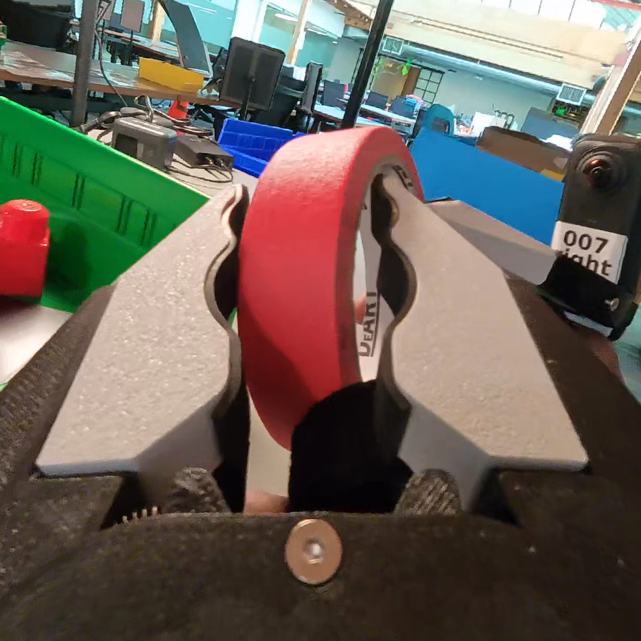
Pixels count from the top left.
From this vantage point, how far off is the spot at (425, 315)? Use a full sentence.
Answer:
From the look of it, the spot at (425, 315) is 8.6 cm from the camera.
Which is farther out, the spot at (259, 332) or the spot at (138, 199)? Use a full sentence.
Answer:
Of the spot at (259, 332) and the spot at (138, 199), the camera is farther from the spot at (138, 199).
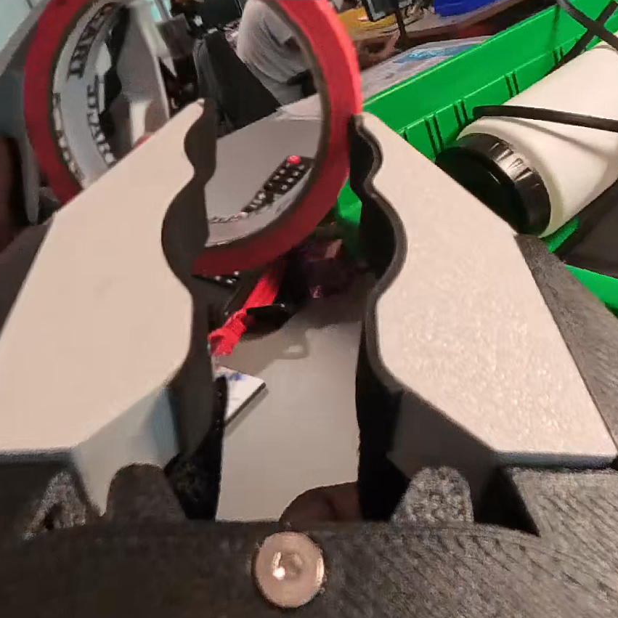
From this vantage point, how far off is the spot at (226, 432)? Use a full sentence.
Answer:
From the look of it, the spot at (226, 432) is 29.2 cm from the camera.
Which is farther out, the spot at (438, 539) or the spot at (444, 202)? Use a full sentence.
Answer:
Of the spot at (438, 539) and the spot at (444, 202), the camera is farther from the spot at (444, 202).
